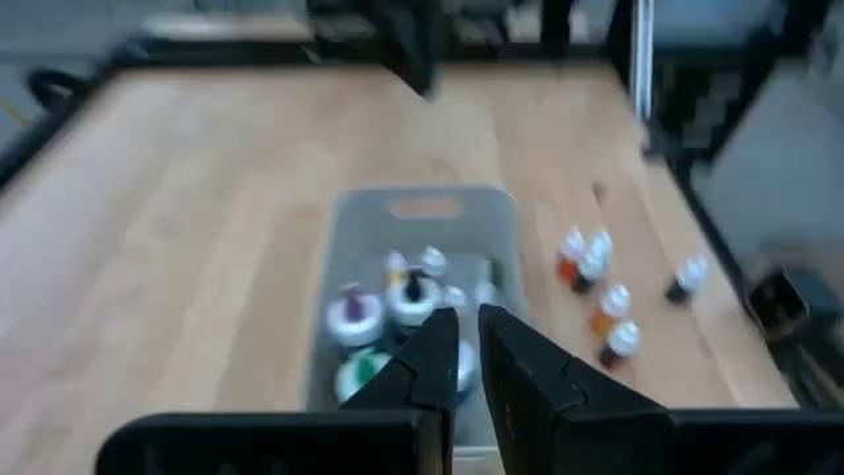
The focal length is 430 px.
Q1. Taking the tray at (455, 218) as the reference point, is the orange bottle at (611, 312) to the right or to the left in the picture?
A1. Right.

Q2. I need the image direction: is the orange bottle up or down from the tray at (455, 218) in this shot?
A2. Down.

